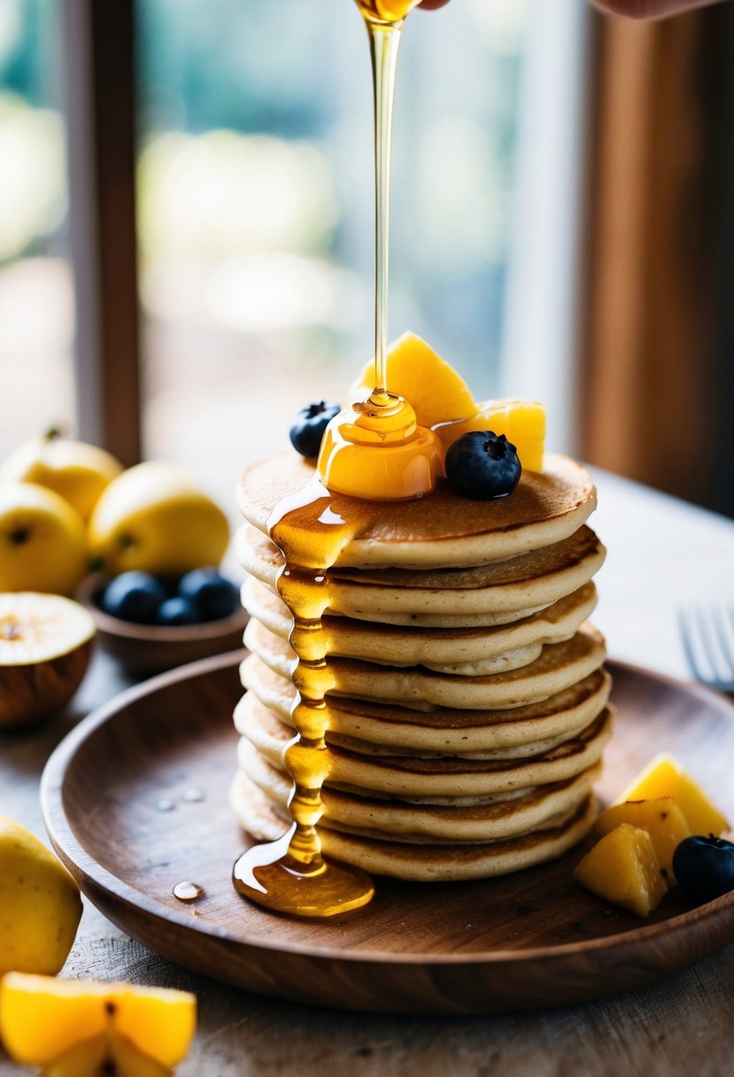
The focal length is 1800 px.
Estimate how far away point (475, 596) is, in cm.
47.6
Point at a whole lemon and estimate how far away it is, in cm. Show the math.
Location: (156, 523)
Edge pixels: (90, 519), (228, 528)
Apparent size = √((228 - 90)² + (528 - 519)²) = 138 px
Real size ≈ 5.2 cm
Depth = focal length · real size / apparent size = 1800 · 5.2 / 138 = 67.8 cm
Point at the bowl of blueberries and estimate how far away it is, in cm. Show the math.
Location: (165, 616)
Edge pixels: (91, 614), (246, 618)
Apparent size = √((246 - 91)² + (618 - 614)²) = 155 px
Real size ≈ 5.6 cm
Depth = focal length · real size / apparent size = 1800 · 5.6 / 155 = 65.0 cm
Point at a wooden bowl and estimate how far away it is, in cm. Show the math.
Location: (158, 638)
Edge pixels: (76, 599), (240, 646)
Apparent size = √((240 - 76)² + (646 - 599)²) = 171 px
Real size ≈ 6.0 cm
Depth = focal length · real size / apparent size = 1800 · 6.0 / 171 = 63.2 cm
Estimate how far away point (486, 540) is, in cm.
47.1
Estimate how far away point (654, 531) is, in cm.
79.4
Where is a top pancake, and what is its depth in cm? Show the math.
Location: (435, 517)
Edge pixels: (241, 510), (587, 517)
Apparent size = √((587 - 241)² + (517 - 510)²) = 346 px
Real size ≈ 9.2 cm
Depth = focal length · real size / apparent size = 1800 · 9.2 / 346 = 47.9 cm
